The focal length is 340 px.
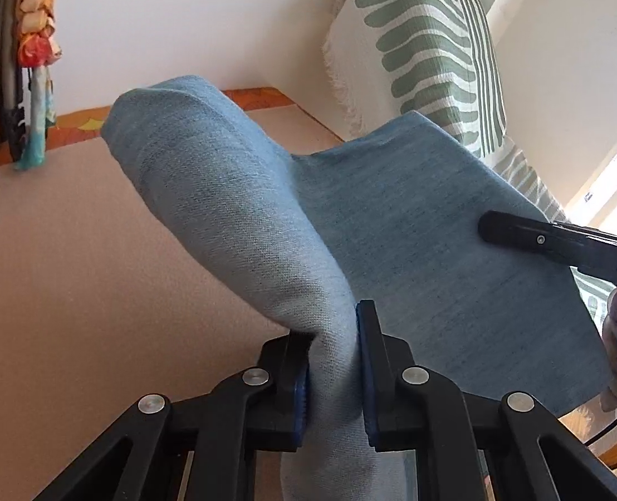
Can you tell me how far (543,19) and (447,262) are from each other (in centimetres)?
130.9

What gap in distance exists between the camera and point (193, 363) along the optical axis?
230 millimetres

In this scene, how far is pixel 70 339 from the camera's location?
0.655ft

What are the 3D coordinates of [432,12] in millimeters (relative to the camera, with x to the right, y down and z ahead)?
(197, -387, 440)

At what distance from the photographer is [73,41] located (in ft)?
0.88

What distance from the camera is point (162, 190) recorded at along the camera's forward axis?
8.9 cm

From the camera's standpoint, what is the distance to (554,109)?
954 mm

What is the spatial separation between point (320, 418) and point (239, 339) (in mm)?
178

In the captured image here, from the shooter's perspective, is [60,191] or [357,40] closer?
[60,191]

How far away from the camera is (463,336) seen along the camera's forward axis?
153mm

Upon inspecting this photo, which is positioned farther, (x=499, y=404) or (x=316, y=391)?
(x=316, y=391)

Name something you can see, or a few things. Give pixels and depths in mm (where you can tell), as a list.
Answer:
- peach cover (35, 297)
- green-striped white pillow (431, 41): 454 mm

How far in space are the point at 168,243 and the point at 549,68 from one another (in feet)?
4.35

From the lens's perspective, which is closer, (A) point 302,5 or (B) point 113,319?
(B) point 113,319

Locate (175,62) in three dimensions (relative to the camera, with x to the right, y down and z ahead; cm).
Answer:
(-19.0, -25.4, 40.4)

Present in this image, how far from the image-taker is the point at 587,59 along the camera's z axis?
2.560 feet

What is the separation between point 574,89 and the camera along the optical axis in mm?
863

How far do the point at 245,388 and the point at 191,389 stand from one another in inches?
6.55
